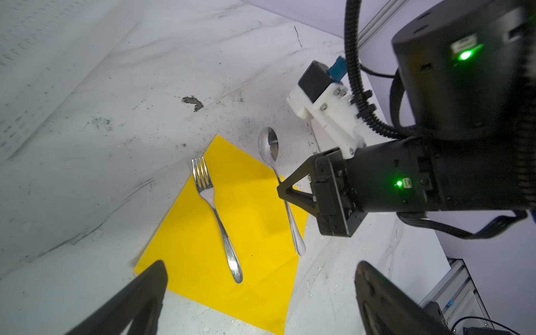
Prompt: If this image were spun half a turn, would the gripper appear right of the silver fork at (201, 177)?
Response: no

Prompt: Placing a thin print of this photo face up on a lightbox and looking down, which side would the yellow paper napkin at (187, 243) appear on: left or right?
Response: left

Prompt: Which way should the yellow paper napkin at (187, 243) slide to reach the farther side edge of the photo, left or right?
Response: right

